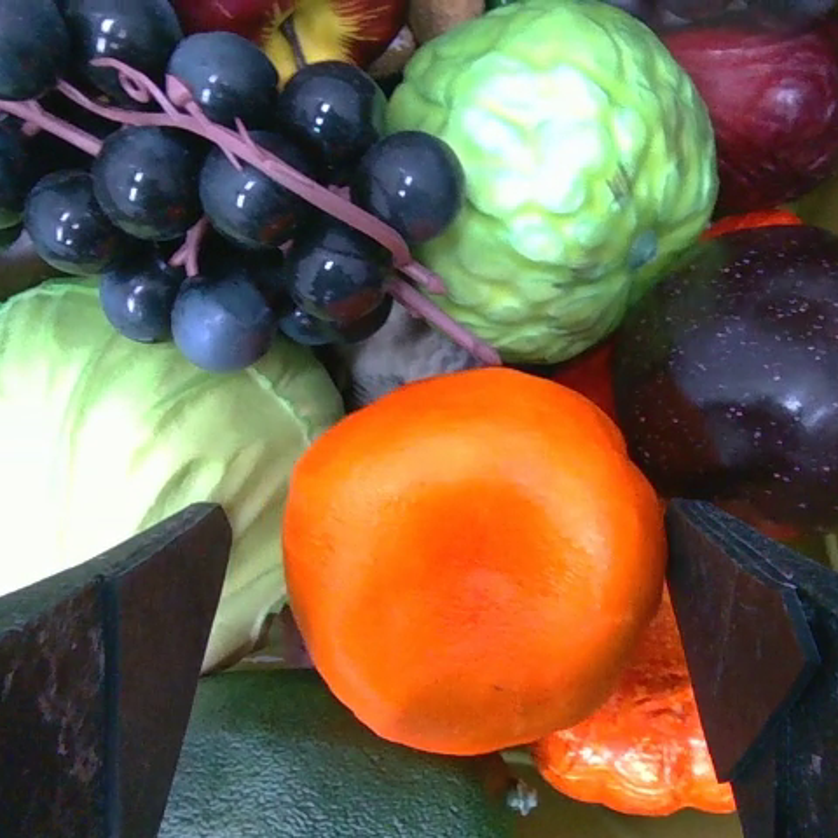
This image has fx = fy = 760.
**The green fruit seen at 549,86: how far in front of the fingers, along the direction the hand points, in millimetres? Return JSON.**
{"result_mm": 48}

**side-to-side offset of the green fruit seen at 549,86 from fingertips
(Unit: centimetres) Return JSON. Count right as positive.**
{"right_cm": 1.9}

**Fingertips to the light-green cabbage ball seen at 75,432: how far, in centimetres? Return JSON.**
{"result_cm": 7.2}

